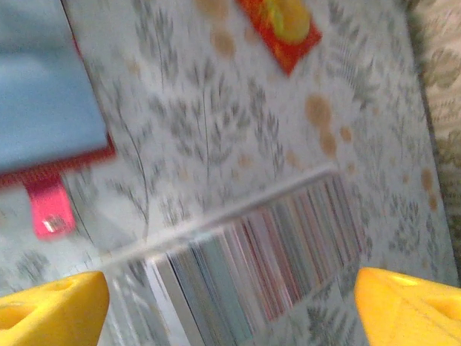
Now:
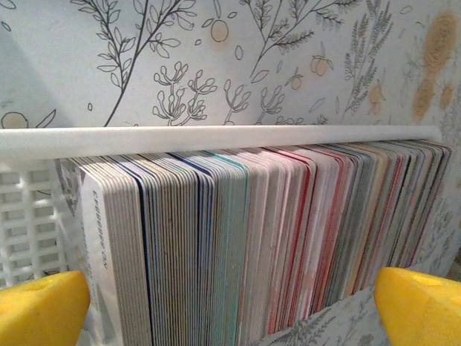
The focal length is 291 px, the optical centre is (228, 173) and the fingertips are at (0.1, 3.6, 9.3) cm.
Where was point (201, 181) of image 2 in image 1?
[193, 248]
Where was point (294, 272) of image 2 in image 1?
[266, 278]
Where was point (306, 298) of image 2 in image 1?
[284, 291]
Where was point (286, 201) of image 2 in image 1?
[239, 243]
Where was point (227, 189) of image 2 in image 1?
[206, 247]
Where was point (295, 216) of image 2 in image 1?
[248, 248]
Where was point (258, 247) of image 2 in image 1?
[236, 269]
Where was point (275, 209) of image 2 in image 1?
[235, 248]
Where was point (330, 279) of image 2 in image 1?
[295, 275]
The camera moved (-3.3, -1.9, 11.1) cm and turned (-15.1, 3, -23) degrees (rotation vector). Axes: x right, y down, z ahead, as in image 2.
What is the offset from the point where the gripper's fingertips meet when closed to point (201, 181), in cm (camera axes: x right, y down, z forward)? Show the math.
Match in image 1: (193, 248)
Lens distortion: small
With the camera's turn undone = (193, 248) rotated by (15.1, -3, 23) degrees = (168, 150)
Shift in x = 168 - 201 = -33 px
Pixels from centre = 168 - 228 = -60 px
Depth = (focal length * move right - pixels from centre * move ahead) / shift = (291 * (-3.3) - (-60) * 11.1) / (-33) = (-960.3 - (-666)) / (-33) = -294.3 / (-33) = 8.9 cm
Right of the camera = (x - centre x) * depth / focal length = (201 - 228) * 8.9 / 291 = -0.8 cm
Down from the camera = (y - centre y) * depth / focal length = (181 - 173) * 8.9 / 291 = 0.2 cm
Offset = (right, down, depth) - fingertips = (-0.8, 0.2, 8.9) - (0.1, 3.6, 9.3) = (-0.9, -3.4, -0.4) cm
Would closing now pinch that exact spot? no
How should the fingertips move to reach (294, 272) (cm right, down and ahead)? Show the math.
Match in image 1: (266, 278)
Lens distortion: small
With the camera's turn undone = (266, 278) rotated by (15.1, -3, 23) degrees = (223, 202)
Shift in x = 223 - 294 = -71 px
Pixels from centre = 223 - 228 = -5 px
Depth = (focal length * move right - pixels from centre * move ahead) / shift = (291 * (-3.3) - (-5) * 11.1) / (-71) = (-960.3 - (-55.5)) / (-71) = -904.8 / (-71) = 12.7 cm
Right of the camera = (x - centre x) * depth / focal length = (294 - 228) * 12.7 / 291 = 2.9 cm
Down from the camera = (y - centre y) * depth / focal length = (272 - 173) * 12.7 / 291 = 4.3 cm
Offset = (right, down, depth) - fingertips = (2.9, 4.3, 12.7) - (0.1, 3.6, 9.3) = (2.8, 0.7, 3.4) cm
Would closing now pinch that exact spot? no
